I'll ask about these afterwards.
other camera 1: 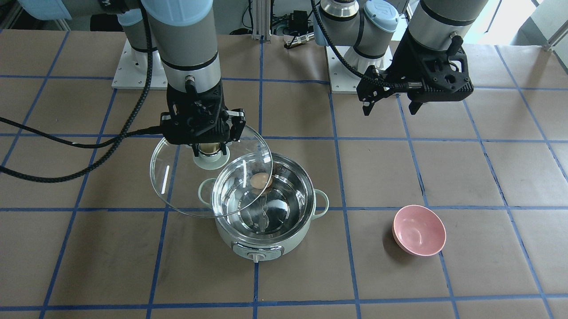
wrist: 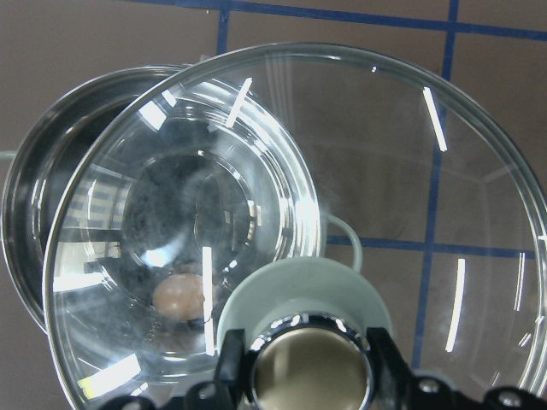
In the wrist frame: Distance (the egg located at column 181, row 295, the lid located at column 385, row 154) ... 9.7 inches
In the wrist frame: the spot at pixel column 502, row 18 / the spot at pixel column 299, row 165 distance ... 12.3 inches
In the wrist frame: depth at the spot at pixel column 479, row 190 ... 17.0 inches
